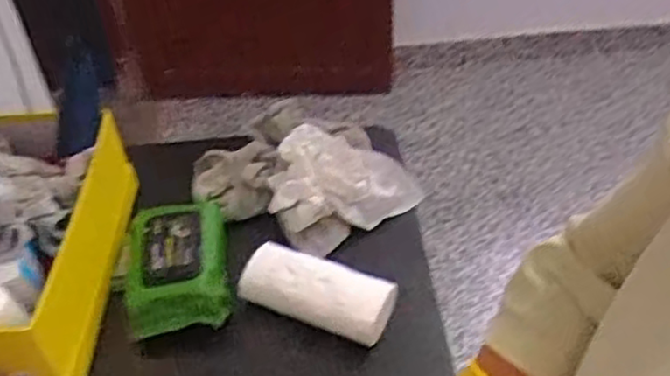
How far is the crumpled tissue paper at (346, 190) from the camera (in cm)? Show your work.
Endpoints: (283, 233), (404, 167)
True size ~ 16.1 cm
Size in pixels = sqrt((404 - 283)**2 + (233 - 167)**2) = 138 px
Focal length ~ 690 px
Distance from the camera = focal length * true size / size in pixels = 690 * 16.1 / 138 = 80.5 cm
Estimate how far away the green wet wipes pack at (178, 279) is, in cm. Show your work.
Endpoints: (177, 204), (177, 330)
True size ~ 13.3 cm
Size in pixels = 330 - 204 = 126 px
Distance from the camera = focal length * true size / size in pixels = 690 * 13.3 / 126 = 72.8 cm
